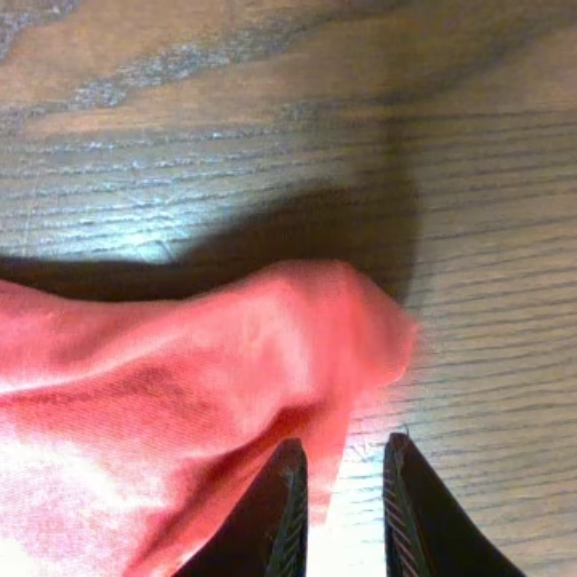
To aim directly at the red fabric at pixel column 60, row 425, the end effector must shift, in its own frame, down.
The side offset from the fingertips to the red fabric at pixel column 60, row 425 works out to 7.8 centimetres left.
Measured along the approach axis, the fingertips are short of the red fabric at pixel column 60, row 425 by 4.1 centimetres.
